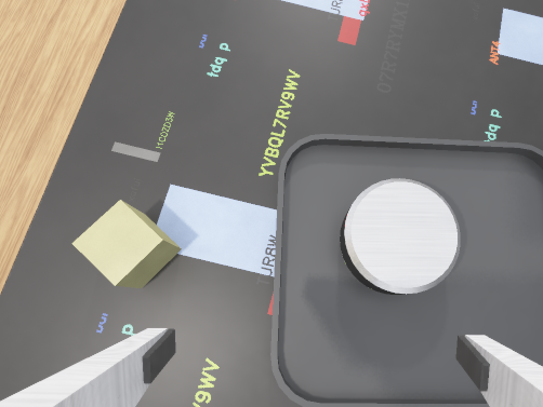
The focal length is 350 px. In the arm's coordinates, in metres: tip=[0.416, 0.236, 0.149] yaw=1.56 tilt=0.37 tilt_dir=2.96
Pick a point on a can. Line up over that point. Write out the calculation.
Can: pixel (399, 238)
Spot straight below the gripper: (304, 323)
Error right in the image: about 0.065 m
Error up in the image: about 0.062 m
Image right, in the arm's axes = (cos(yaw), sin(yaw)) = (cos(1.56), sin(1.56)) = (0.011, 1.000)
Image up, in the arm's axes = (-sin(yaw), cos(yaw)) = (-1.000, 0.011)
Move = error right * image right + error up * image up = 0.065 * (0.011, 1.000) + 0.062 * (-1.000, 0.011) = (-0.061, 0.066) m
Target = tip + move = (0.416, 0.236) + (-0.061, 0.066) = (0.355, 0.302) m
Distance to move = sqrt((-0.061)^2 + 0.066^2) = 0.090 m
Already lined up (within 0.02 m)? 0.090 >= 0.02, so no
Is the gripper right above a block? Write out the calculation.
Block: pixel (127, 246)
Spot straight below the gripper: (304, 323)
Error right in the image: about -0.120 m
Error up in the image: about 0.050 m
Image right, in the arm's axes = (cos(yaw), sin(yaw)) = (cos(1.56), sin(1.56)) = (0.011, 1.000)
Image up, in the arm's axes = (-sin(yaw), cos(yaw)) = (-1.000, 0.011)
Move = error right * image right + error up * image up = -0.120 * (0.011, 1.000) + 0.050 * (-1.000, 0.011) = (-0.051, -0.119) m
Target = tip + move = (0.416, 0.236) + (-0.051, -0.119) = (0.365, 0.117) m
Distance to move = sqrt((-0.051)^2 + (-0.119)^2) = 0.129 m
Lined up (within 0.02 m)? 0.129 >= 0.02, so no
